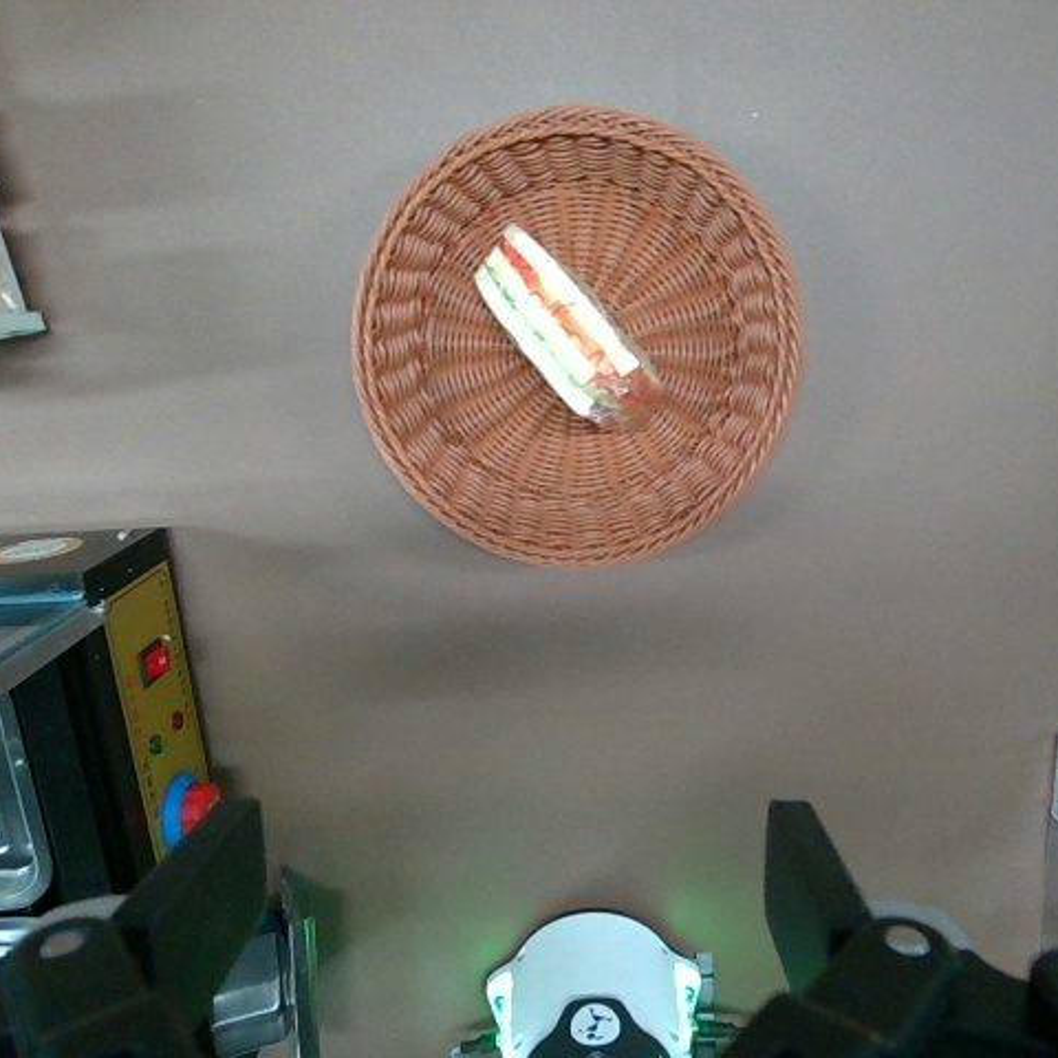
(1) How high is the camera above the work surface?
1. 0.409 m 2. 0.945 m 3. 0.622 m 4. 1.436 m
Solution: 3
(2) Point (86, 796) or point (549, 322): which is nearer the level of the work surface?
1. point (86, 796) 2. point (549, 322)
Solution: 2
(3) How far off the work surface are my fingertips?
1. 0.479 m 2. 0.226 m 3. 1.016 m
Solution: 1
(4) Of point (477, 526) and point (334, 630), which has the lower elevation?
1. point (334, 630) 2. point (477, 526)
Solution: 1
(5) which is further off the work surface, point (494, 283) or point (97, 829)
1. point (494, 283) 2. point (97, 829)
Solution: 2
